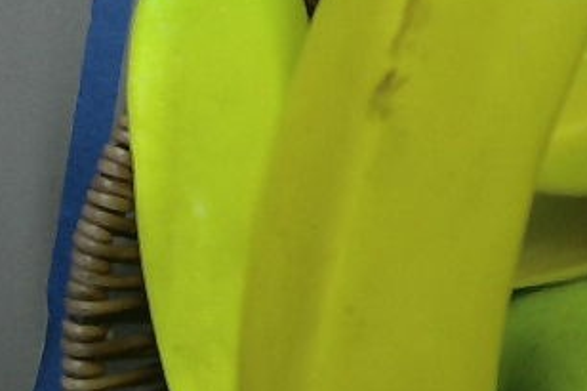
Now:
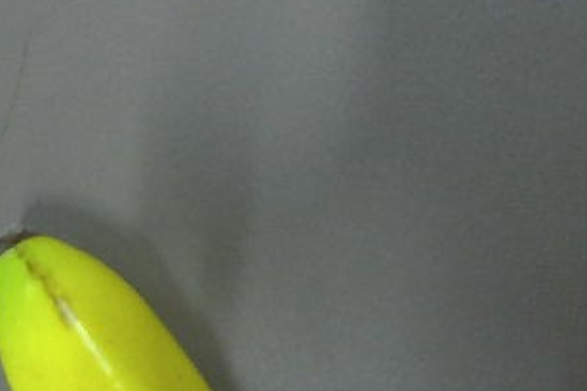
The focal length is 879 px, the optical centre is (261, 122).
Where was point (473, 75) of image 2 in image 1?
out of view
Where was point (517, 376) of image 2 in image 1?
out of view
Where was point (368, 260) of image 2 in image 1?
out of view
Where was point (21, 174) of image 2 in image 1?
out of view
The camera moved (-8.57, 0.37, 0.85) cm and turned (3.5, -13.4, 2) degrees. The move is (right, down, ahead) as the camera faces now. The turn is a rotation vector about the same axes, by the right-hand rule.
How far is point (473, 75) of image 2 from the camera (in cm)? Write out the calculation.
In image 1: out of view, so can't triangulate
Depth ≈ 23.0 cm
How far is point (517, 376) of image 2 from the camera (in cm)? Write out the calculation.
In image 1: out of view, so can't triangulate
Depth ≈ 22.2 cm
